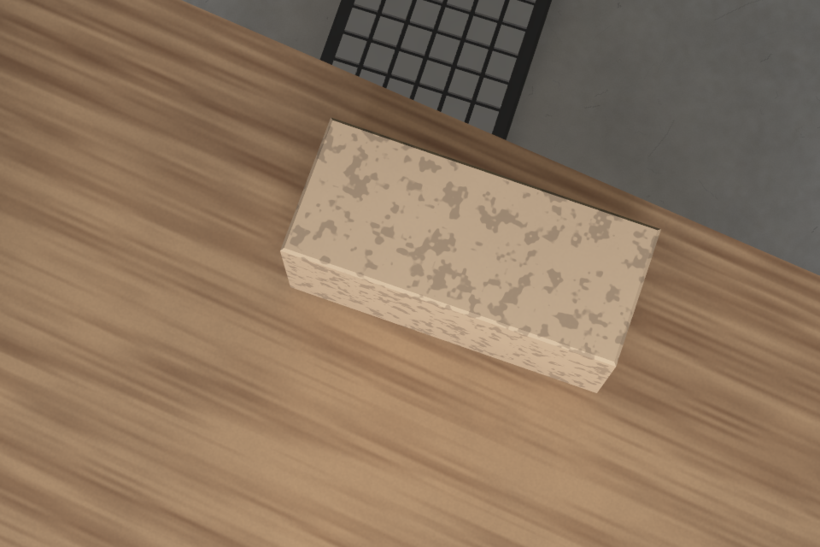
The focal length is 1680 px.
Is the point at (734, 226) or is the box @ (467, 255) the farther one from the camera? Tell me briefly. The point at (734, 226).
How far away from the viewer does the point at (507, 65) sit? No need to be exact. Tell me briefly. Roughly 42 inches from the viewpoint.
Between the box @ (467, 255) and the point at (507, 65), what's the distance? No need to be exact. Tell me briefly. Roughly 27 inches.
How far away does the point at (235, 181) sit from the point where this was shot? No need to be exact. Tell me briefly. About 18 inches from the camera.
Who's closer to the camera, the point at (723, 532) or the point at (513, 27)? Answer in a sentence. Pretty sure it's the point at (723, 532).
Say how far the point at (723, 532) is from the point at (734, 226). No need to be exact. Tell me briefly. Looks like 26 inches.
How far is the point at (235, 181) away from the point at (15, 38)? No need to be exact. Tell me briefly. roughly 3 inches
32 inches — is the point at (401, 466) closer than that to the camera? Yes.
